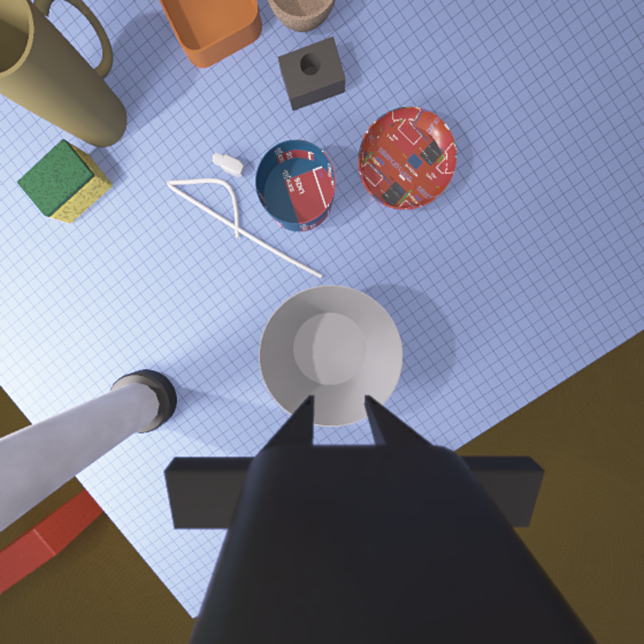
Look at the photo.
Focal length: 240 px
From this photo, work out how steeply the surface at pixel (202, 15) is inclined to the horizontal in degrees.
about 0 degrees
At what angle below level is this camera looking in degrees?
about 85 degrees
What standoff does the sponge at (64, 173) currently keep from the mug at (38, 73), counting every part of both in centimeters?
about 1 cm
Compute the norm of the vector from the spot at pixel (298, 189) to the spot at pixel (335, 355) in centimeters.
about 23 cm
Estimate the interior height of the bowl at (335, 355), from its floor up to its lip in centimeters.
about 5 cm
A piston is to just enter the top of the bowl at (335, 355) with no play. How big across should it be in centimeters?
about 17 cm
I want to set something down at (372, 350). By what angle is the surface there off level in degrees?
about 55 degrees
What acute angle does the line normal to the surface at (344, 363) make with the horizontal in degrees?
about 90 degrees
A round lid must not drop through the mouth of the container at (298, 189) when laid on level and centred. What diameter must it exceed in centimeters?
about 10 cm
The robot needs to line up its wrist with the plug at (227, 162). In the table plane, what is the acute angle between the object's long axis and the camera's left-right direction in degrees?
about 25 degrees
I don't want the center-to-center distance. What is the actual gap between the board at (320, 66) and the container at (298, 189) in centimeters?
about 6 cm
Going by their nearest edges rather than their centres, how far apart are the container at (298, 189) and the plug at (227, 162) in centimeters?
about 3 cm
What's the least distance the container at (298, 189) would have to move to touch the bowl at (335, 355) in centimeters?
about 8 cm
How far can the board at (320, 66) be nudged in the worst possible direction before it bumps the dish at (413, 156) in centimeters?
about 6 cm
